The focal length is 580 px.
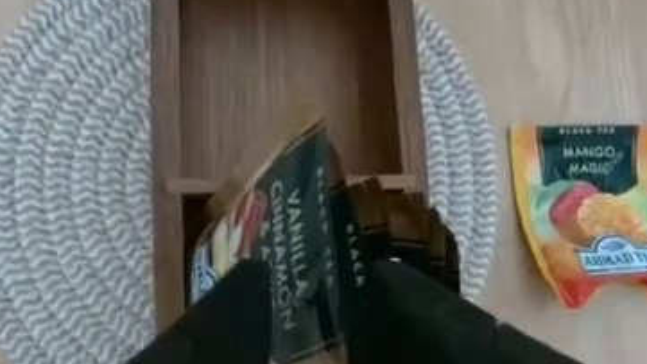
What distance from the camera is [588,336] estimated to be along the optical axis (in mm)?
243

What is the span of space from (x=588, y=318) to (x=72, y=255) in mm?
201

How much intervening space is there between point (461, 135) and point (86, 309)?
158 mm

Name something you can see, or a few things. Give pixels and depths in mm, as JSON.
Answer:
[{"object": "dark sachet", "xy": [291, 251], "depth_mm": 119}, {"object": "orange sachet", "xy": [599, 216], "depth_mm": 246}]

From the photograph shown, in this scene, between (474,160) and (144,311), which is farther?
(474,160)

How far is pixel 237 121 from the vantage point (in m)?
0.21

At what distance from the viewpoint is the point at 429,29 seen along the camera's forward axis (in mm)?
241

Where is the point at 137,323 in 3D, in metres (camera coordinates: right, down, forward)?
(-0.066, 0.050, 0.199)

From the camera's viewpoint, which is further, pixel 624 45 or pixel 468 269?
pixel 624 45

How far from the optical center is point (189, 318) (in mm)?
75

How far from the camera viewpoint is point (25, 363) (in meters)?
0.19

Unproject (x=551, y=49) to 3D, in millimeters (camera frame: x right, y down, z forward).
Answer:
(96, -56, 255)

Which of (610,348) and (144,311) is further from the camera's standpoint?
(610,348)

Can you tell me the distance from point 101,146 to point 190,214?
2.43 inches

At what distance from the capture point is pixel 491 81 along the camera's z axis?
9.73 inches

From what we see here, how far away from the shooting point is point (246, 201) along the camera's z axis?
0.446 feet

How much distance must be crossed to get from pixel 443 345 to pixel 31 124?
0.584 feet

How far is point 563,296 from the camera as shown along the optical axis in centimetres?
23.7
